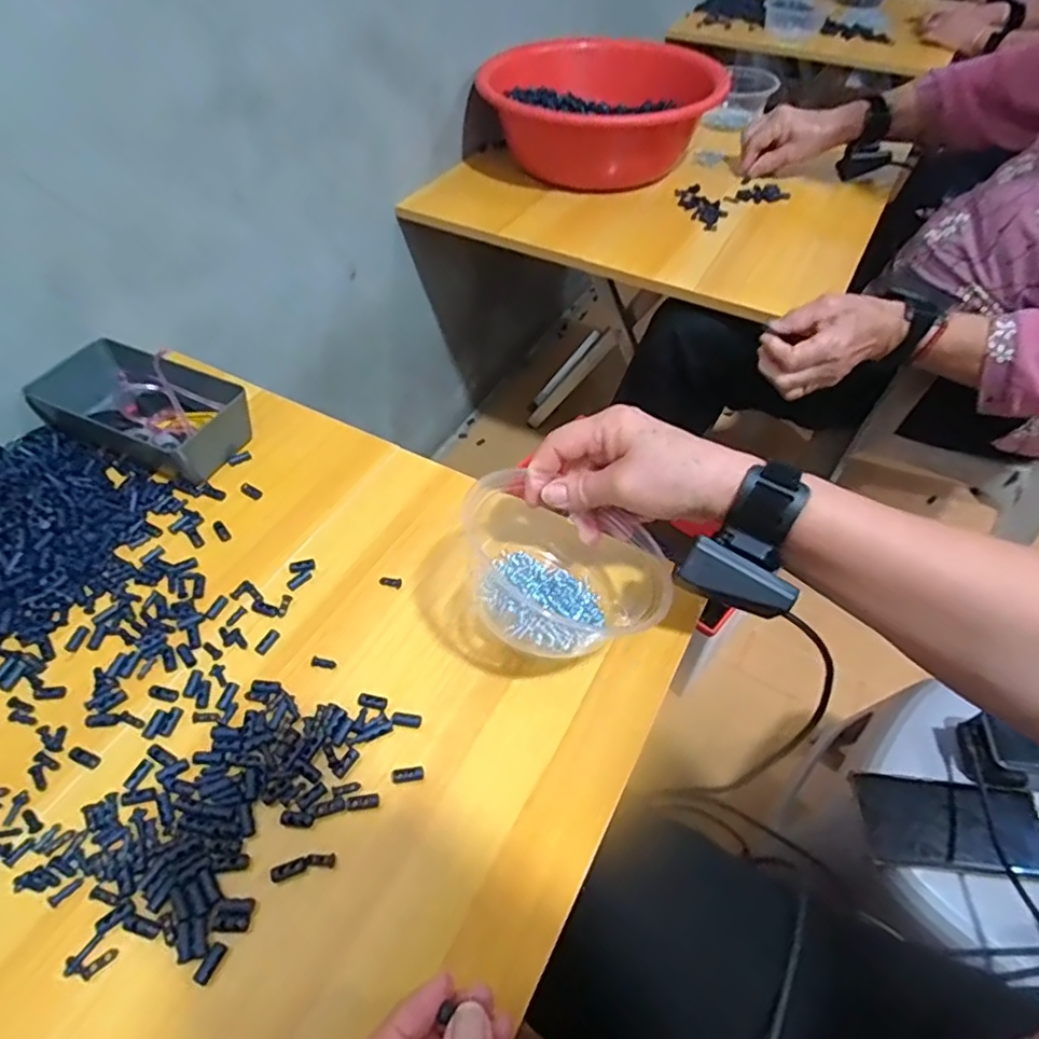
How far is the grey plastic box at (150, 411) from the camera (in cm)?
56.1
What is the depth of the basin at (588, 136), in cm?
93.7
